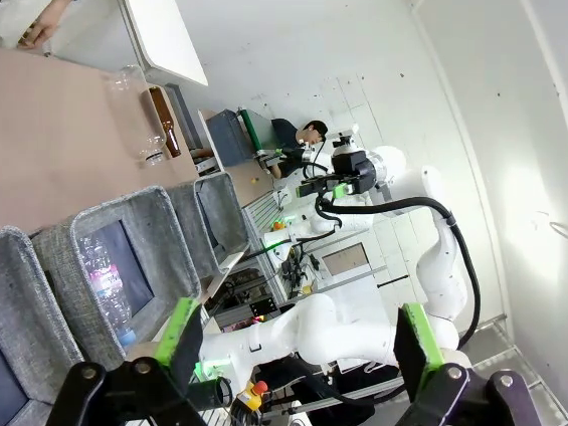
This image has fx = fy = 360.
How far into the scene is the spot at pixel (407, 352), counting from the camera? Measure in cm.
12
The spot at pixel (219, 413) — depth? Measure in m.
0.89
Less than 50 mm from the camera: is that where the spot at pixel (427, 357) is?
No
